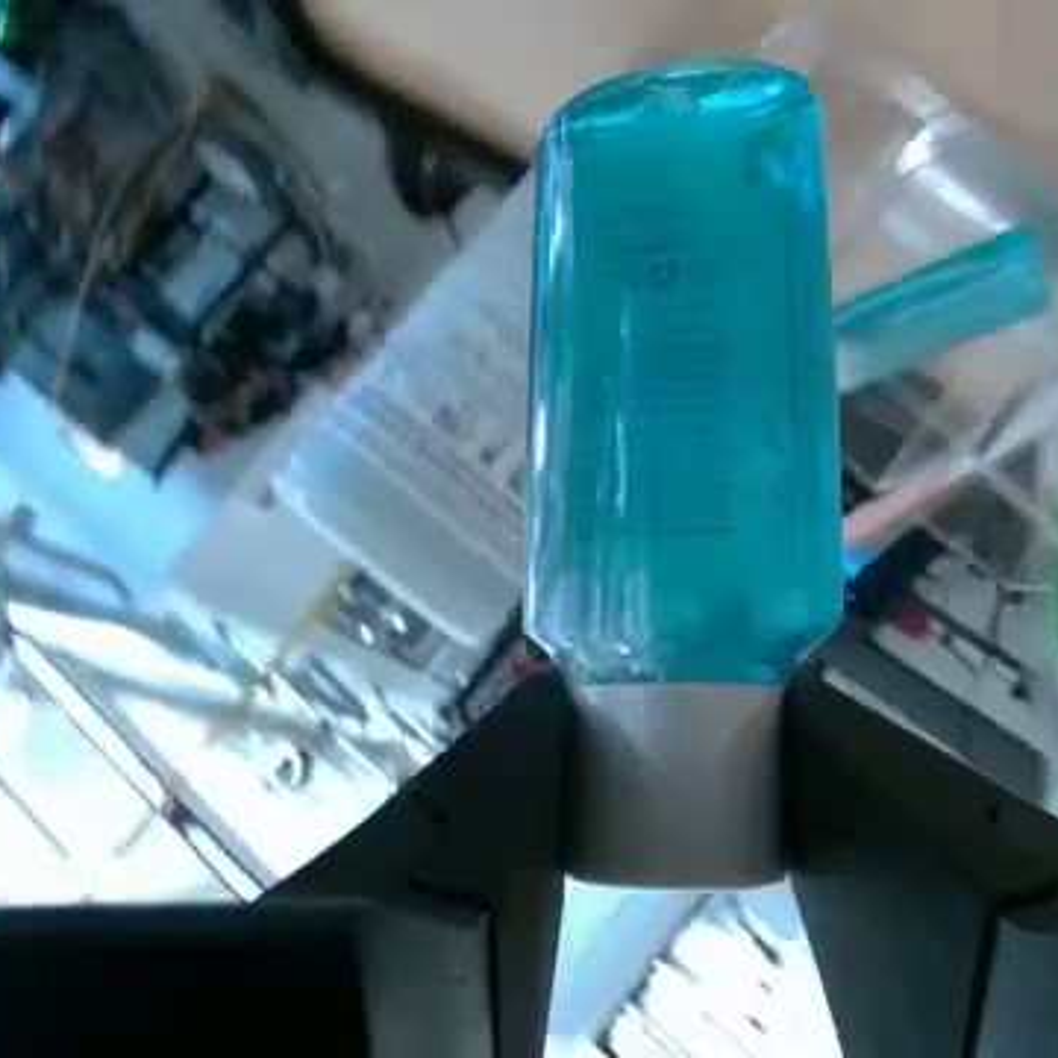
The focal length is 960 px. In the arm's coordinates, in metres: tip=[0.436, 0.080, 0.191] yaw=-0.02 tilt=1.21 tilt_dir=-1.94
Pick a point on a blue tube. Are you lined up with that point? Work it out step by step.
Blue tube: at (683, 383)
Spot straight below the gripper: right of the image
Gap right in the image ≈ -0.021 m
Gap up in the image ≈ 0.019 m
Image right, in the arm's axes = (cos(yaw), sin(yaw)) = (cos(-0.02), sin(-0.02)) = (1.000, -0.020)
Image up, in the arm's axes = (-sin(yaw), cos(yaw)) = (0.020, 1.000)
Move = gap right × image right + gap up × image up = -0.021 × (1.000, -0.020) + 0.019 × (0.020, 1.000) = (-0.021, 0.019) m
New position = tip + move = (0.436, 0.080) + (-0.021, 0.019) = (0.415, 0.099) m
Distance to move = √((-0.021)² + 0.019²) = 0.028 m
Lined up (within 0.02 m)? 0.028 ≥ 0.02, so no
